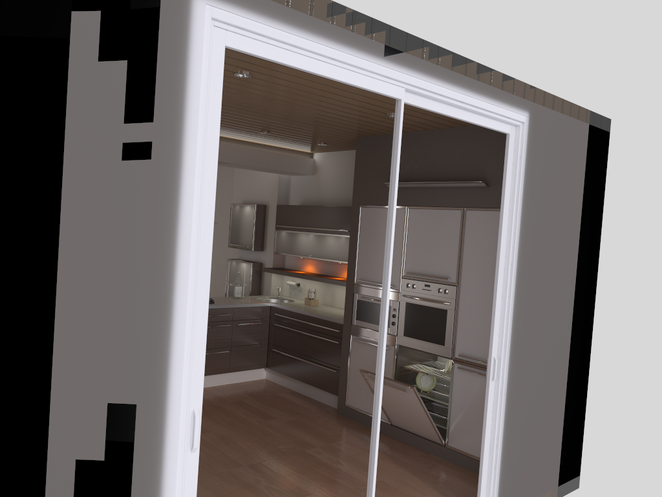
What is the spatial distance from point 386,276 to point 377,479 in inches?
78.4

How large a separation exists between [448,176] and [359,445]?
237cm

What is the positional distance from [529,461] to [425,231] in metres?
1.95

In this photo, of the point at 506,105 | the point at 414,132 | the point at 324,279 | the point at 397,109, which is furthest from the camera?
the point at 324,279

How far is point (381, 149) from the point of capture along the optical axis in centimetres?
529

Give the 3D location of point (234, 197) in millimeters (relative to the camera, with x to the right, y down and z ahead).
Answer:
(-1337, -707, 7983)

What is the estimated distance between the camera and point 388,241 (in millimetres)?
2932

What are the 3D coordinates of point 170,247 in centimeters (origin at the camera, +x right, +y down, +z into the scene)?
(-59, 0, 209)

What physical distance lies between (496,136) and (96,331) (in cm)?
339

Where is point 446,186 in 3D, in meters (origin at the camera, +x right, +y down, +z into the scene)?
(0.94, -0.50, 4.66)

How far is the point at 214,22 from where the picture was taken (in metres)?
2.17

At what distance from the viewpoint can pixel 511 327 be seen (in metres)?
3.69

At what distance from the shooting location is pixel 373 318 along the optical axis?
530 centimetres

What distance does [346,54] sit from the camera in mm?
2595

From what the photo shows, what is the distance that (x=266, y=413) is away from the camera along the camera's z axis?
5.49 metres

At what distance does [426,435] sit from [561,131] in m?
2.63

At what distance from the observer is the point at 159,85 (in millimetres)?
2021

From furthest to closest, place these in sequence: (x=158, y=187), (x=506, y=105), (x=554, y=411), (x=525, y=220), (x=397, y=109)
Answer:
(x=554, y=411)
(x=525, y=220)
(x=506, y=105)
(x=397, y=109)
(x=158, y=187)

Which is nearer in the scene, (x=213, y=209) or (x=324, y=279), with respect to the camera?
(x=213, y=209)

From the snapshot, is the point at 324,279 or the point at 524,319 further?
the point at 324,279

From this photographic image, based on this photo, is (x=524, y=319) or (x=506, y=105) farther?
(x=524, y=319)

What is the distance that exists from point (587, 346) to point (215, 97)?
357 cm

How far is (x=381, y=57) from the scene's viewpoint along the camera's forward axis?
2.74 metres
